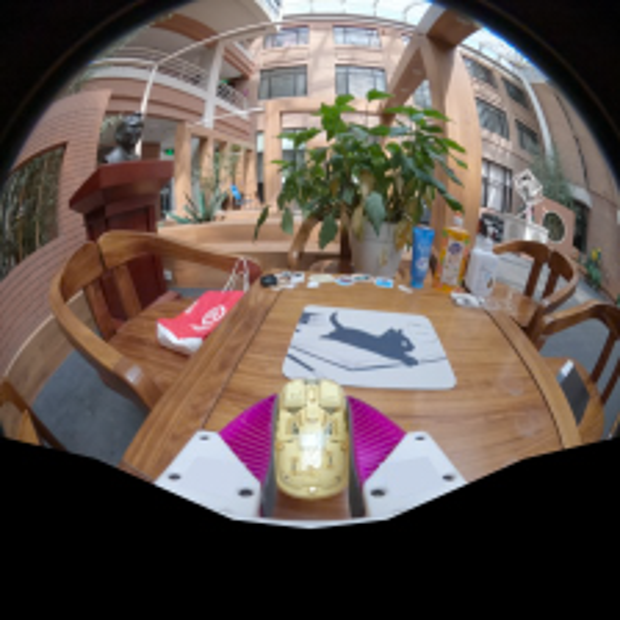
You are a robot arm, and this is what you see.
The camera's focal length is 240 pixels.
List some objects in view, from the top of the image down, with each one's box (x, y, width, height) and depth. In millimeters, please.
- green potted plant: [274, 89, 194, 188]; 987 mm
- orange bottle: [432, 216, 39, 75]; 517 mm
- blue bottle: [410, 224, 25, 64]; 543 mm
- wooden chair: [50, 230, 188, 182]; 572 mm
- red and white bag: [158, 260, 91, 94]; 593 mm
- white mat with cat: [282, 304, 175, 86]; 383 mm

